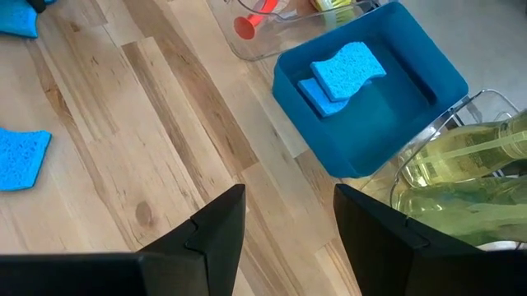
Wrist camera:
Operator: Starting at the middle of the photo, does the path to the bright blue sponge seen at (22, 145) head towards or away from the left border?
1. towards
2. away from
Robot: 1
Operator: In the camera image, does the bright blue sponge fail to be on the gripper's left?
1. no
2. yes
Robot: 1
